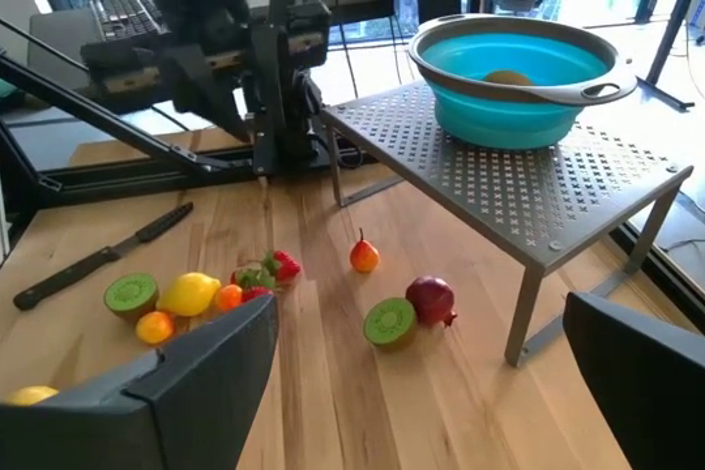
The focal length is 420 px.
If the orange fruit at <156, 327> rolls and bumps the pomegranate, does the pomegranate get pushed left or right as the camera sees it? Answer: Right
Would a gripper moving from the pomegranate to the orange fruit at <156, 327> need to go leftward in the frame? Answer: Yes
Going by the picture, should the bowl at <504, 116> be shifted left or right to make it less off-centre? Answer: Left
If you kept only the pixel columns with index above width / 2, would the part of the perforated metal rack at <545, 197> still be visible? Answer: Yes
